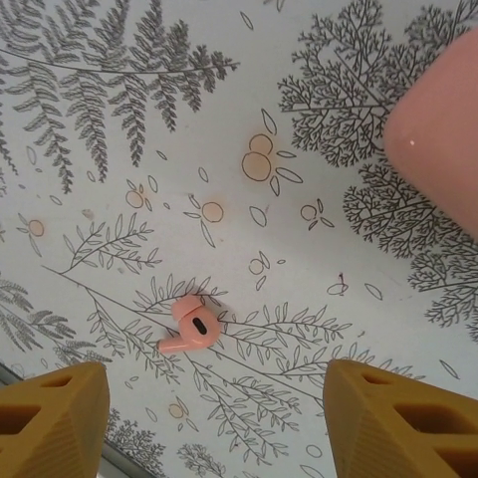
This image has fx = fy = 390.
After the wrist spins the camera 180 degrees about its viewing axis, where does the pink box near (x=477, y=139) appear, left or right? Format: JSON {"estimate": "left"}
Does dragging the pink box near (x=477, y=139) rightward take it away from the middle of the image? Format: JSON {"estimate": "yes"}
